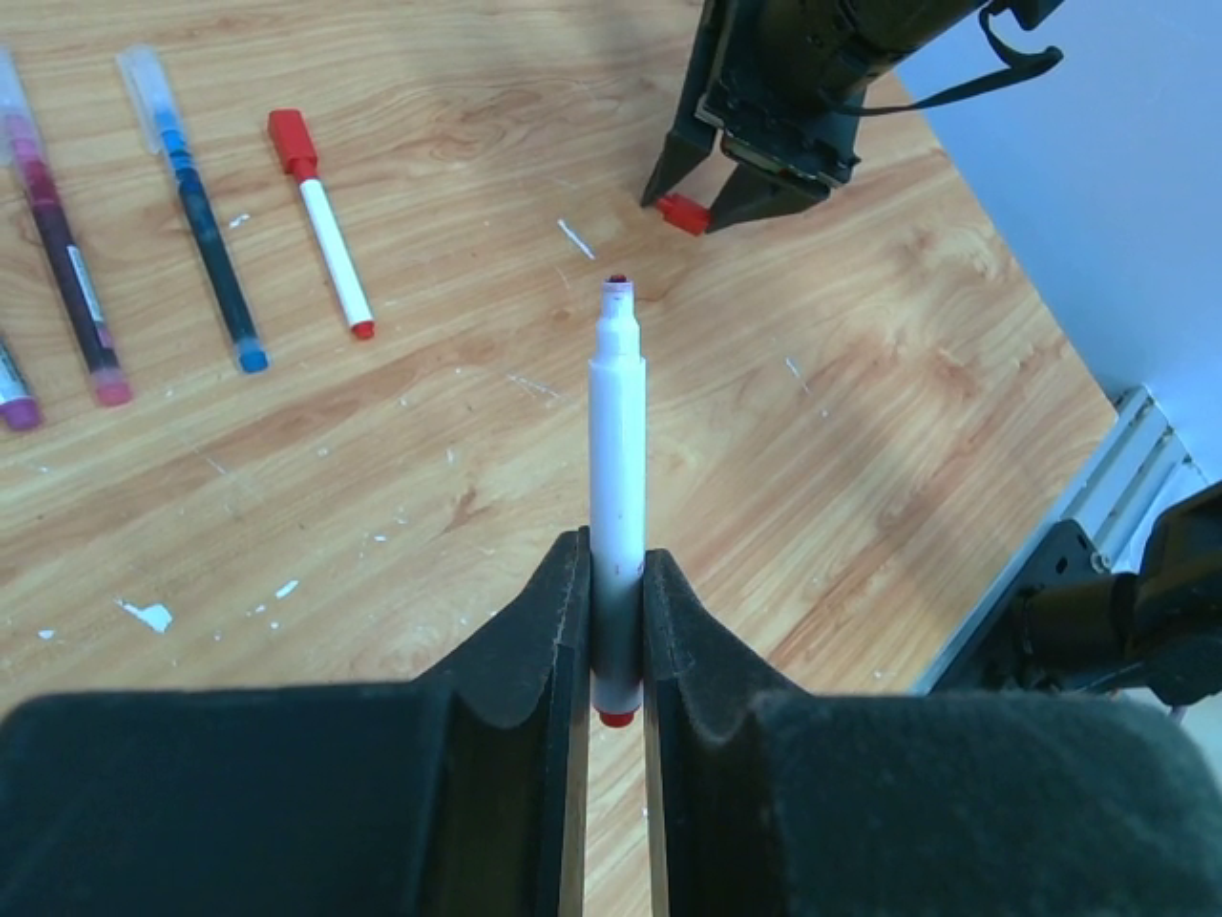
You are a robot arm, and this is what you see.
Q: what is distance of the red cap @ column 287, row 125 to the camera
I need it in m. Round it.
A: 0.31 metres.
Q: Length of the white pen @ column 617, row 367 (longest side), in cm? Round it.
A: 8 centimetres.
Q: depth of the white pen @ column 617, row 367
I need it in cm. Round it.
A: 11 centimetres.
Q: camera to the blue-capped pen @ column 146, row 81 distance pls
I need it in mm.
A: 295 millimetres.
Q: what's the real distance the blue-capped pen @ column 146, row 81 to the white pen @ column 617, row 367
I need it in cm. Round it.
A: 30 centimetres.
